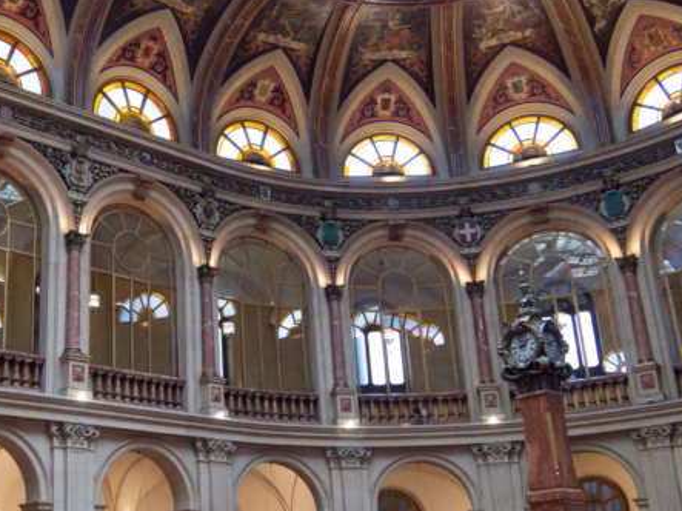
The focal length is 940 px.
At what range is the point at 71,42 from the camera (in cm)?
1971

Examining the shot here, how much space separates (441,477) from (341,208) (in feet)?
24.0

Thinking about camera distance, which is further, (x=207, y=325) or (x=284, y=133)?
(x=284, y=133)

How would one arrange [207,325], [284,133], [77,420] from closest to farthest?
[77,420] → [207,325] → [284,133]

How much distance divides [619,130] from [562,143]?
4.79ft

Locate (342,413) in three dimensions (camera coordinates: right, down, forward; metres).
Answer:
(-0.04, 3.61, 21.61)

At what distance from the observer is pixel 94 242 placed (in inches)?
758

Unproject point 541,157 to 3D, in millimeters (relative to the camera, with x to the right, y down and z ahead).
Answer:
(4778, -2386, 24484)

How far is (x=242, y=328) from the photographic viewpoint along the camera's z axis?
21.5 m

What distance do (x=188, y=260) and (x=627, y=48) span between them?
11.7 meters

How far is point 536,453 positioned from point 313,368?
7147 mm

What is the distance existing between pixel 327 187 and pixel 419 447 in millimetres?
6524

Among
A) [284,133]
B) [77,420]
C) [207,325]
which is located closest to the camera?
[77,420]

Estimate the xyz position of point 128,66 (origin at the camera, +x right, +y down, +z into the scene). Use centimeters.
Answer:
(-489, -430, 2114)

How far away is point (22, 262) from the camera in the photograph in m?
17.9

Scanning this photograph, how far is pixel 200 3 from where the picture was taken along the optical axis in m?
21.7

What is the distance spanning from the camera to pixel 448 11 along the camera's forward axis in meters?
23.9

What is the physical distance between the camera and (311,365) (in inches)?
870

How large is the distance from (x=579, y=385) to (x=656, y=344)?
183cm

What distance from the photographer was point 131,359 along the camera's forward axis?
19.1 meters

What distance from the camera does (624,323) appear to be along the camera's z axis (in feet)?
73.1

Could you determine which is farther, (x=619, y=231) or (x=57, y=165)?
(x=619, y=231)
